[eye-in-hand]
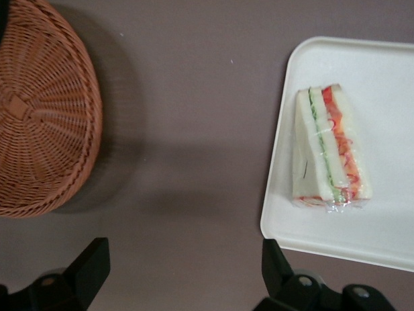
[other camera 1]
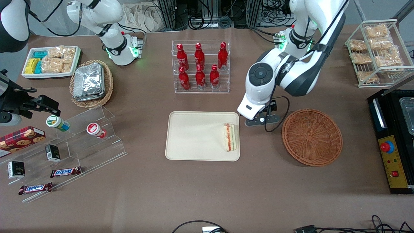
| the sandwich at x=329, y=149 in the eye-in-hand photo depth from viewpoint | 26 cm |
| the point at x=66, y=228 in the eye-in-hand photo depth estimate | 41 cm |
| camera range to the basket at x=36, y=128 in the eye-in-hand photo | 36 cm |
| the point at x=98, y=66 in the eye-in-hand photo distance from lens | 35 cm |
